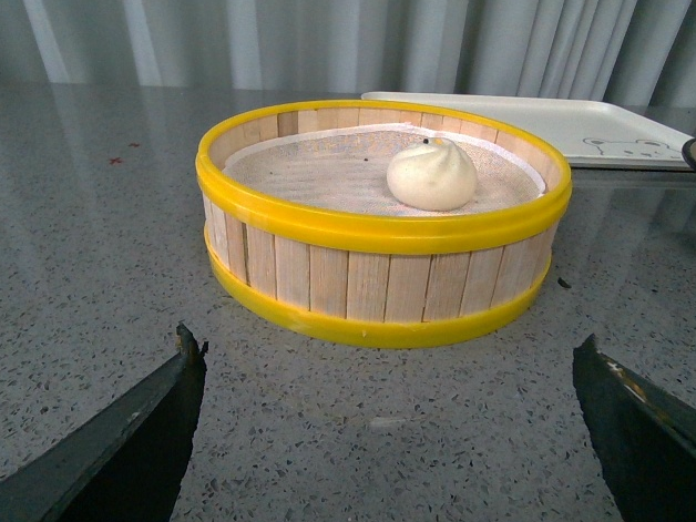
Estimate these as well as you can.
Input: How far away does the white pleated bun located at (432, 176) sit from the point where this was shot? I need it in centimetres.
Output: The white pleated bun located at (432, 176) sits about 26.8 cm away.
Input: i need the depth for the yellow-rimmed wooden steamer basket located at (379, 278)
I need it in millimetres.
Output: 189 mm or so.
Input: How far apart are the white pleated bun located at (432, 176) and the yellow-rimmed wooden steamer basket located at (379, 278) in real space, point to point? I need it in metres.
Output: Straight line: 0.105 m.
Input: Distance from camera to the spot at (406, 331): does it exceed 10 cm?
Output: Yes
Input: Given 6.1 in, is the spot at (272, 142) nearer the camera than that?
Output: No
